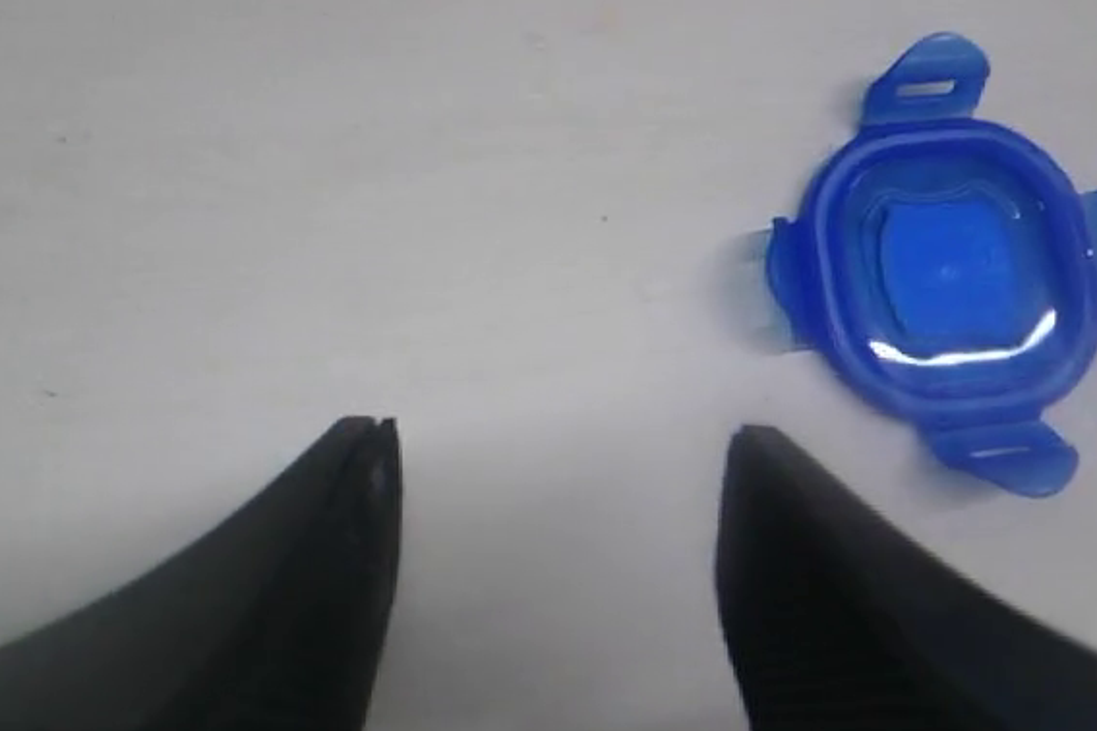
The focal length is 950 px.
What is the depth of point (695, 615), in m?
0.230
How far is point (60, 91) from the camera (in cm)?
23.8
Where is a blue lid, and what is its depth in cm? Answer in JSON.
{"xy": [945, 262], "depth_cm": 25.6}
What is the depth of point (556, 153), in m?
0.252
